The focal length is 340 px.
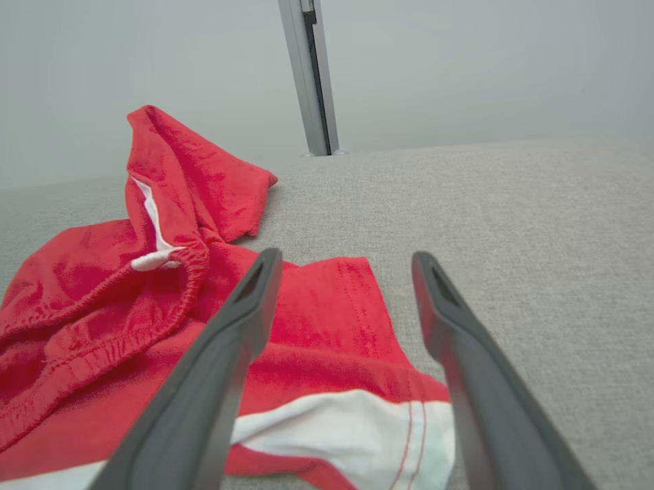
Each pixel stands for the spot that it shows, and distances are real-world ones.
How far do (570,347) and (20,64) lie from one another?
3.121 ft

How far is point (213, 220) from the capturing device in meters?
0.255

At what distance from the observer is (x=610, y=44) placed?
47.5 centimetres

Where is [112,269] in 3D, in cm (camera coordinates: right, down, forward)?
(-13.1, 1.5, 21.0)

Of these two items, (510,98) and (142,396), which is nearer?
(142,396)

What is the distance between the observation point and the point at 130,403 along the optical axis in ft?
0.502

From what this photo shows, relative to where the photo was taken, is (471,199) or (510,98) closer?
(471,199)

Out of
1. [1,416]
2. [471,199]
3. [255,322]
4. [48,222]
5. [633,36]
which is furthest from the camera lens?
[633,36]

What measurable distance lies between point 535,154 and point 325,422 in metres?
0.320

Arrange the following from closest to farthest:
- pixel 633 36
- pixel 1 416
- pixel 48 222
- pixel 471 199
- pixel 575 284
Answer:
pixel 1 416, pixel 575 284, pixel 471 199, pixel 48 222, pixel 633 36

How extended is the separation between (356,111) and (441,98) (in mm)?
153

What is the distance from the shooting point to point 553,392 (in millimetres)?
140

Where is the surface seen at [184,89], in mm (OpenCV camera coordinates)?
(-266, -292, 632)

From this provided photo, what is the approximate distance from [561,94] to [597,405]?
59.5 cm

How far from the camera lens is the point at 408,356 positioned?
16.4 cm

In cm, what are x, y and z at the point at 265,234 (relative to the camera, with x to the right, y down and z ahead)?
(-4.7, -0.9, 26.0)

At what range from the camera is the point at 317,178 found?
1.085 ft

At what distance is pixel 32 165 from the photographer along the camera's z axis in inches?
31.32

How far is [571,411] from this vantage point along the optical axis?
0.133 metres

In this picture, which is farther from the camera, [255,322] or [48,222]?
[48,222]

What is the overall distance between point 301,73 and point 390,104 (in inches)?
6.62

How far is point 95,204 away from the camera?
0.359 m

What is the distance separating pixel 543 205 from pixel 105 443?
300 mm
